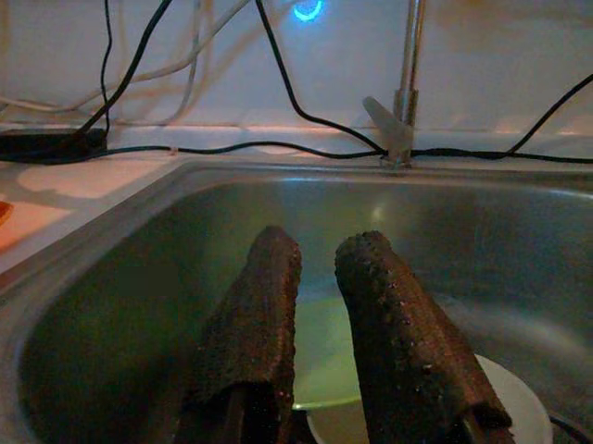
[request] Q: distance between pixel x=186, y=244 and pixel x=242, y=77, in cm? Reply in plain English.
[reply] Taking depth into account, pixel x=186, y=244 and pixel x=242, y=77 are 24.7 cm apart.
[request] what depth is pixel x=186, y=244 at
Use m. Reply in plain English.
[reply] Pixel x=186, y=244 sits 0.365 m from the camera.
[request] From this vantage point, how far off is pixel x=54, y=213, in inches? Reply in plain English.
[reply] Along the camera's viewing axis, pixel x=54, y=213 is 12.5 in out.
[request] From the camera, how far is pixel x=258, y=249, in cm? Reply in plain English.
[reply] The distance from the camera to pixel x=258, y=249 is 9.0 cm.
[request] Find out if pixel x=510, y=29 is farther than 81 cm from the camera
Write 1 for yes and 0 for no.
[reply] 0
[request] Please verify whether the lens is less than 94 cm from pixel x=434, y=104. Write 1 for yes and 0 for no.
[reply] 1
